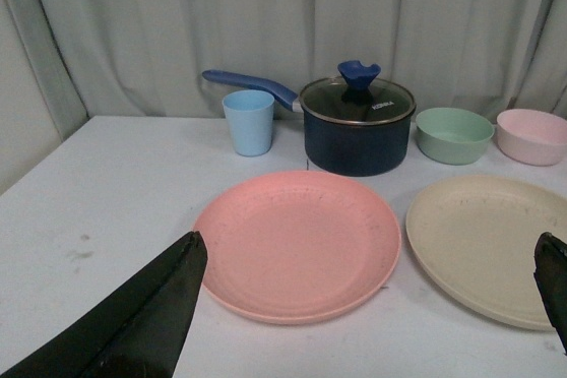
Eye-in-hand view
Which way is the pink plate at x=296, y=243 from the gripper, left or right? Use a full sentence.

To bring the tool in line with the pink plate at x=296, y=243, nudge it left.

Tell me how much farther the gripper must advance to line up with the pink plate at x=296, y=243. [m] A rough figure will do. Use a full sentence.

Counting only the direction the gripper points, the pink plate at x=296, y=243 is ahead of the jaw tips by 0.27 m.

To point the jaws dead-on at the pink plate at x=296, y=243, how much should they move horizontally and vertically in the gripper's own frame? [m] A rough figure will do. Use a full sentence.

In gripper coordinates, pointing the fingers straight at the pink plate at x=296, y=243 calls for a shift of 0.04 m to the left and 0.25 m down.

